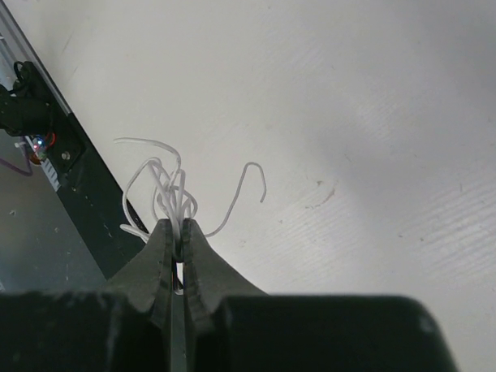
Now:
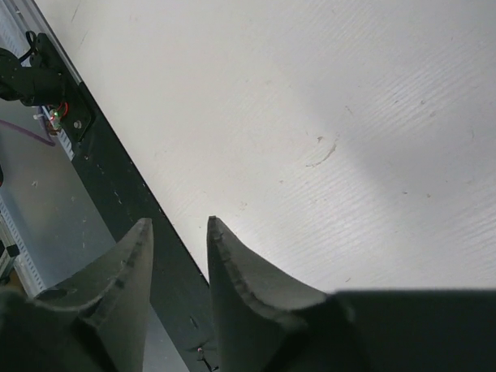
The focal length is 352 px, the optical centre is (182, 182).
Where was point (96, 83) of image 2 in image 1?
[87, 115]
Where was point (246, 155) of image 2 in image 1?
[245, 195]
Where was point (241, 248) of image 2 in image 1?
on the gripper
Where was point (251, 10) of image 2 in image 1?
[252, 59]
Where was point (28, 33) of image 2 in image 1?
[16, 64]
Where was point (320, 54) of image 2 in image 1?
[320, 104]
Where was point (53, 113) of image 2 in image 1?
[37, 141]
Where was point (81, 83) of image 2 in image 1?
[70, 114]
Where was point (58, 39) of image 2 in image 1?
[46, 69]
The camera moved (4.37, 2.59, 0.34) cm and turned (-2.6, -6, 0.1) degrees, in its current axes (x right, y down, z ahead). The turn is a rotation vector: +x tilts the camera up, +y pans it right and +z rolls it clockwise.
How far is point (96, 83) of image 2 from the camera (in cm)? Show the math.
Same point in image 1: (87, 115)
Lens distortion: small
Corrected for the turn = (87, 115) rotated by (2.6, 6, -0.1) degrees = (125, 100)
Disparity in x = 125 - 96 = 29 px
Pixels from centre = 125 - 182 = -57 px
Depth = (focal length * move right - pixels from centre * move ahead) / disparity = (352 * 4.37 - (-57) * 0.34) / 29 = (1538.24 - (-19.38)) / 29 = 1557.62 / 29 = 53.7 cm
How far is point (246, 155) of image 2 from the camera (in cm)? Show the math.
Same point in image 1: (245, 195)
Lens distortion: small
Corrected for the turn = (245, 195) rotated by (2.6, 6, -0.1) degrees = (284, 179)
Disparity in x = 284 - 246 = 38 px
Pixels from centre = 284 - 182 = 102 px
Depth = (focal length * move right - pixels from centre * move ahead) / disparity = (352 * 4.37 - 102 * 0.34) / 38 = (1538.24 - 34.68) / 38 = 1503.56 / 38 = 39.6 cm
